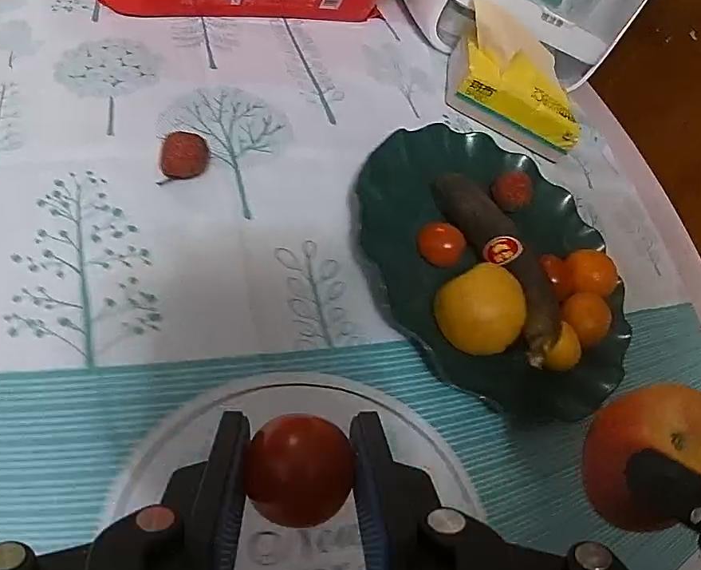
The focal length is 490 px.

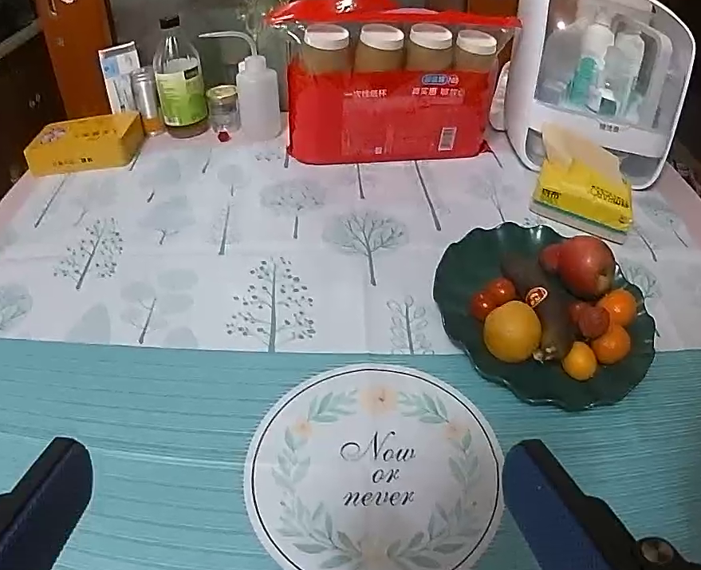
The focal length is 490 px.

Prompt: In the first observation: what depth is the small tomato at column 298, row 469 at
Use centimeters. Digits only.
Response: 10.1

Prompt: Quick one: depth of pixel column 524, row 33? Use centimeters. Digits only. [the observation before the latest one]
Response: 44.7

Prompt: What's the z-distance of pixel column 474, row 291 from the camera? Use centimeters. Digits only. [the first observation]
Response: 27.2

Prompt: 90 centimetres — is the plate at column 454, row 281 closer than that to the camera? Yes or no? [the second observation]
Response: Yes

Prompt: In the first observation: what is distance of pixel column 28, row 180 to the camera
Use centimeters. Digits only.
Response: 24.9

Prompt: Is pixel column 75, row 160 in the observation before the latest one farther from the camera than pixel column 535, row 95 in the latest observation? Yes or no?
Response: No

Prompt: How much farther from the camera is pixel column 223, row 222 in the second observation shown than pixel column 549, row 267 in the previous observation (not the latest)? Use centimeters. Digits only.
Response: 24.2

